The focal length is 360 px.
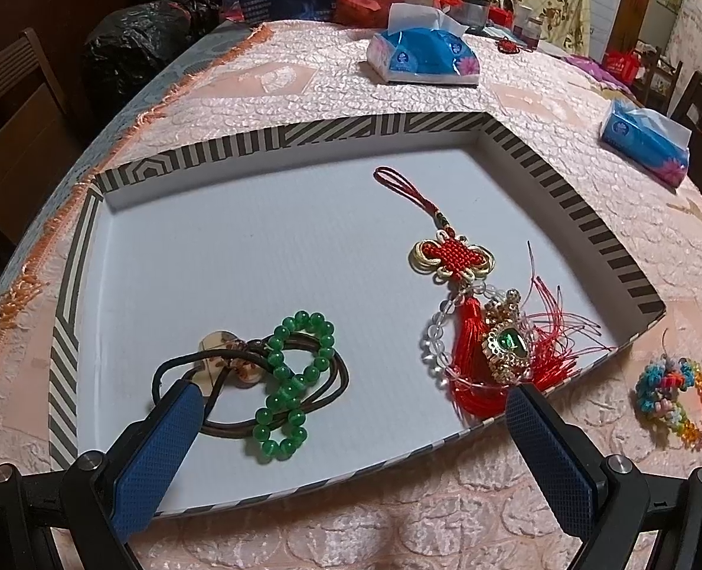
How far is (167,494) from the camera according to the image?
12.9 cm

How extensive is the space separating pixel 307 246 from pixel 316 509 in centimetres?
14.7

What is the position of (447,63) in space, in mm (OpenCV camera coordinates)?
(122, -283, 391)

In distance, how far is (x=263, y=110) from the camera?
0.339 metres

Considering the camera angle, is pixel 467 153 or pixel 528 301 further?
pixel 467 153

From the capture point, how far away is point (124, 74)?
537 millimetres

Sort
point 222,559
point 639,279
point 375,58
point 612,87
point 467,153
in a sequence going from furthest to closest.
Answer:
point 612,87
point 375,58
point 467,153
point 639,279
point 222,559

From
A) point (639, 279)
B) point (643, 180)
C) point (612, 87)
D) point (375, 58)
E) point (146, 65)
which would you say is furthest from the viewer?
point (612, 87)

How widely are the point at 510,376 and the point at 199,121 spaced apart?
354 mm

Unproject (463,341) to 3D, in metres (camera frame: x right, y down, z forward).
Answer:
(0.058, 0.029, 0.180)

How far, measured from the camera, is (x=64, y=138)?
55.1 centimetres

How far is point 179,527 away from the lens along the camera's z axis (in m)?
0.120

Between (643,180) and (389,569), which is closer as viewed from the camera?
(389,569)

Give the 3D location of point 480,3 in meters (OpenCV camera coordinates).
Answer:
(0.279, -0.609, 0.576)

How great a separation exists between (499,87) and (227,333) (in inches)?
19.02

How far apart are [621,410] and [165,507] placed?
245mm

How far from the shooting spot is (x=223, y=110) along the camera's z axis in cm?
33.8

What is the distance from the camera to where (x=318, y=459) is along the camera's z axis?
0.479 ft

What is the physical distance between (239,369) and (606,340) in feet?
0.707

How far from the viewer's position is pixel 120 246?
0.214 meters

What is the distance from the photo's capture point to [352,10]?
0.569 meters

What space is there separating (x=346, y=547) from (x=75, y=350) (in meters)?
0.161
